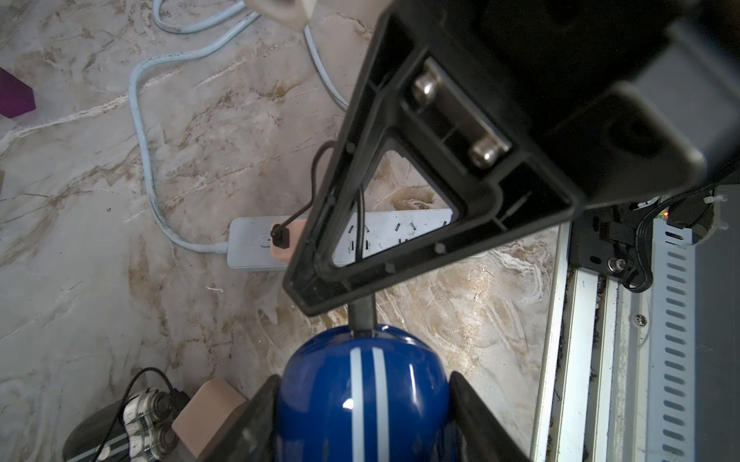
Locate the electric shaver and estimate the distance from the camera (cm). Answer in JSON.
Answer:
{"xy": [363, 392], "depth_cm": 6.9}

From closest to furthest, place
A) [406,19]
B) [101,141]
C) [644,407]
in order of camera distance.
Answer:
1. [406,19]
2. [644,407]
3. [101,141]

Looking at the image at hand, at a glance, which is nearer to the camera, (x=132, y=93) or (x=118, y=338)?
(x=118, y=338)

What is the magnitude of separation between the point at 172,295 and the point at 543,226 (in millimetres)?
293

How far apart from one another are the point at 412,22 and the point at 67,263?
0.362 meters

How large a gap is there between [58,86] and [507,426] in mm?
576

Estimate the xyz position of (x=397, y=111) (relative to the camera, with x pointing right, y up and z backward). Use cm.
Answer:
(0.8, 3.1, -6.7)

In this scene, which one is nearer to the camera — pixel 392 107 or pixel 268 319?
pixel 392 107

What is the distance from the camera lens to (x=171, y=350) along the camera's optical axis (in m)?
0.232

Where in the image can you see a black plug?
[363,313]

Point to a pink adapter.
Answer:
(291,250)

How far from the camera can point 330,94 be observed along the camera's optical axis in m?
0.299

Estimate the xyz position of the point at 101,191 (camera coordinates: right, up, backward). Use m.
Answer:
(-0.274, 0.048, -0.269)

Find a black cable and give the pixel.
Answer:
(310, 200)

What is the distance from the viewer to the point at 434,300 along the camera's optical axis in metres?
0.243

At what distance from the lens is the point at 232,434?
6.1 centimetres

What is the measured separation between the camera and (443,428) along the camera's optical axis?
7.1cm

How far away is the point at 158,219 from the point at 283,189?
0.124 m

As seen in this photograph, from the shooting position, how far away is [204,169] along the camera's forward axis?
0.275 meters

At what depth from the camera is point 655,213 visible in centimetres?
24.8

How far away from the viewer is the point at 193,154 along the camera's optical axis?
280mm
